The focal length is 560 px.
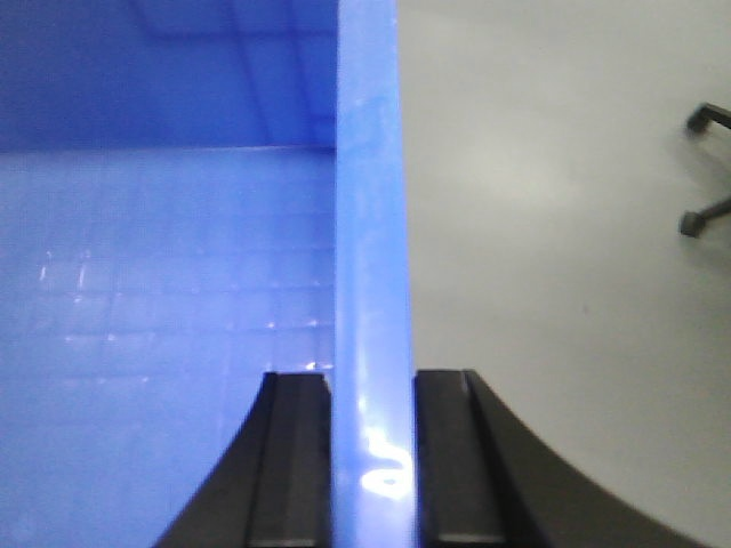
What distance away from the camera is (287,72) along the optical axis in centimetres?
28.7

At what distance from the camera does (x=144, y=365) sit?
0.890 ft

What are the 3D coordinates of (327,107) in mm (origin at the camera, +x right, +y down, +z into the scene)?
(-21, -85, 318)

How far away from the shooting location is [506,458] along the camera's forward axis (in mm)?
85

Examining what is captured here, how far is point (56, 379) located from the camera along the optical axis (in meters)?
0.271

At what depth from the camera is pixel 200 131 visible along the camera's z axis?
12.39 inches

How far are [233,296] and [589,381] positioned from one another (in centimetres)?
96.5

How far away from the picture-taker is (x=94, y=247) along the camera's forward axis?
11.74 inches

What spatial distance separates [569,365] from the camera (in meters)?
1.130

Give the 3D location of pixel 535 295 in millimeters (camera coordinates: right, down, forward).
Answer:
(359, 78, 1178)

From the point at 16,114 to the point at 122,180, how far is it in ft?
0.195

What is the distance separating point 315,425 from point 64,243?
0.261 meters

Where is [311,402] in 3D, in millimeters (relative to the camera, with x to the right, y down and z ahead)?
(-10, 28, 108)

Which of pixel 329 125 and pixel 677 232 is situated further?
pixel 677 232

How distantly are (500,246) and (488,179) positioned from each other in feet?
0.608

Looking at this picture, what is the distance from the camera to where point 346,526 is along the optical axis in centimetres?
10.5

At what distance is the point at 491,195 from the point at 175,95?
3.648 ft

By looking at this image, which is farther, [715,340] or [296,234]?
[715,340]

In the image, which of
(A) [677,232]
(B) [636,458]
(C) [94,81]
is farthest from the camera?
(A) [677,232]

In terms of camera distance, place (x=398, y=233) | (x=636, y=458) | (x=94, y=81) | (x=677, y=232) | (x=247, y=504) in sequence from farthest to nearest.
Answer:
(x=677, y=232) → (x=636, y=458) → (x=94, y=81) → (x=398, y=233) → (x=247, y=504)

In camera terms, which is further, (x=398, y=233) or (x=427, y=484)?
(x=398, y=233)

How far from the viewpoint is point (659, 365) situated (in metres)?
1.131

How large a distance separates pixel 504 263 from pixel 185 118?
3.400 ft
